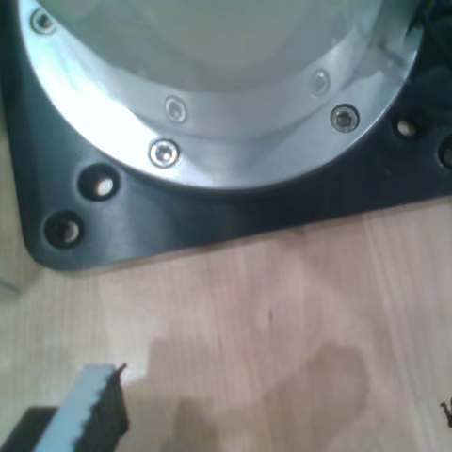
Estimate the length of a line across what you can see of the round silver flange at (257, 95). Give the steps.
True span: about 10.2 cm
Endpoints: (47, 95), (397, 95)
Span in the image = 397 - 47 = 350 px
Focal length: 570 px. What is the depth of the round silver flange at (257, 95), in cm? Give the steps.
Distance = focal length * true span / span in the image = 570 * 10.2 / 350 = 16.6 cm
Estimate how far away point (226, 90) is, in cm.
15.1
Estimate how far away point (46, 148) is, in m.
0.178
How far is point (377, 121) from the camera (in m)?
0.171
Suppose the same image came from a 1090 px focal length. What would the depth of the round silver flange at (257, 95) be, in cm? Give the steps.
Distance = focal length * true span / span in the image = 1090 * 10.2 / 350 = 31.8 cm
